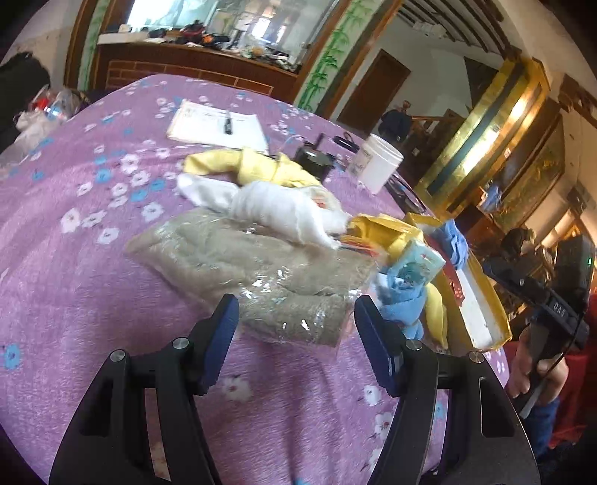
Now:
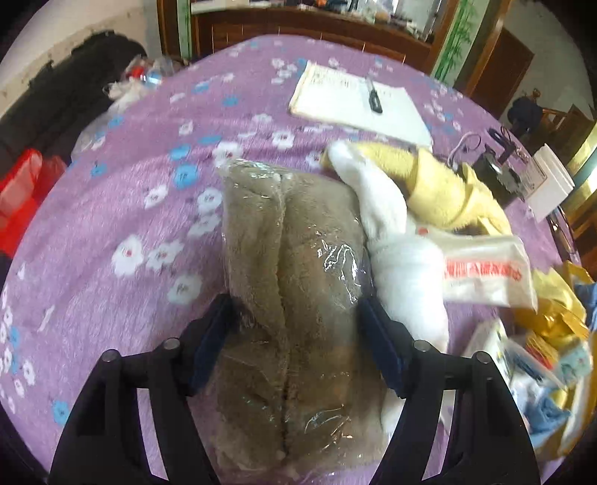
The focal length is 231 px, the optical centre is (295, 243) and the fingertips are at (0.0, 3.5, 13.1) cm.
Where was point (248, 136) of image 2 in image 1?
[142, 151]
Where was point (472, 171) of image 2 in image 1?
[285, 155]
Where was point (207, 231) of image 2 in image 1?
[120, 204]
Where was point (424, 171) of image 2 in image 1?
[245, 159]
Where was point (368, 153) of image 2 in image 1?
[212, 155]
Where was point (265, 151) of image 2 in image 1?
[152, 159]
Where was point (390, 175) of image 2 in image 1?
[226, 166]
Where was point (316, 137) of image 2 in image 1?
[184, 151]
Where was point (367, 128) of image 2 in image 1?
[219, 144]
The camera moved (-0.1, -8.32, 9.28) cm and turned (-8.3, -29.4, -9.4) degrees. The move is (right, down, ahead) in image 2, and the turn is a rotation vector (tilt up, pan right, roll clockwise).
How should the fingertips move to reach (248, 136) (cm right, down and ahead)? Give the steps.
Same point in image 1: (142, 151)
Lens distortion: too large to triangulate
Estimated depth ≈ 16.7 cm
Right of the camera ≈ -3.8 cm
Down from the camera ≈ -8.6 cm
From the fingertips = (right, down, depth) − fingertips = (-3.8, -8.6, 16.7) − (0.0, 3.5, 13.1) = (-3.8, -12.1, 3.6) cm
Would closing now pinch that exact spot? no
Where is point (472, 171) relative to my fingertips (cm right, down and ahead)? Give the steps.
Same point in image 1: (285, 155)
Lens distortion: too large to triangulate
Estimated depth ≈ 14.2 cm
Right of the camera ≈ 14.6 cm
Down from the camera ≈ -6.0 cm
From the fingertips = (right, down, depth) − fingertips = (14.6, -6.0, 14.2) − (0.0, 3.5, 13.1) = (14.6, -9.5, 1.1) cm
Would closing now pinch that exact spot? no
